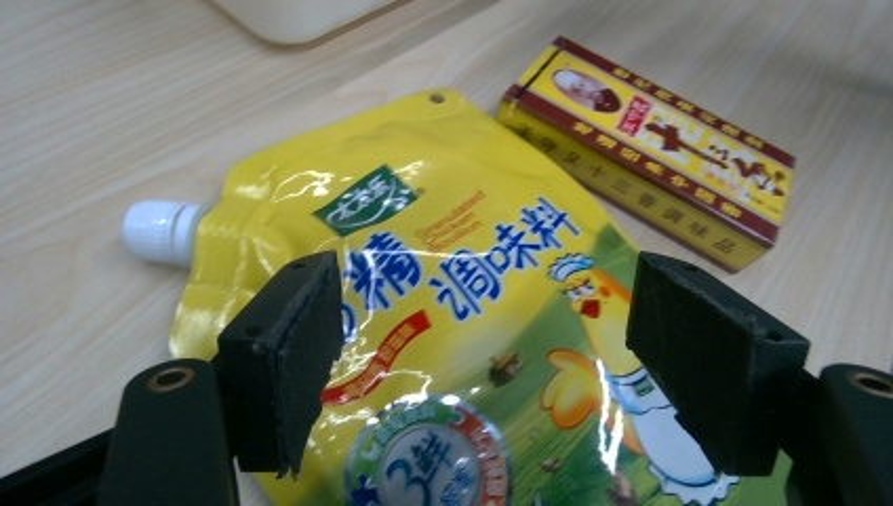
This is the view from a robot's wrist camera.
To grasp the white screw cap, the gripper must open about 2 cm.
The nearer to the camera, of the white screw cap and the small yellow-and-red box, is the white screw cap.
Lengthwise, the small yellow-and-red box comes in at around 12 cm.
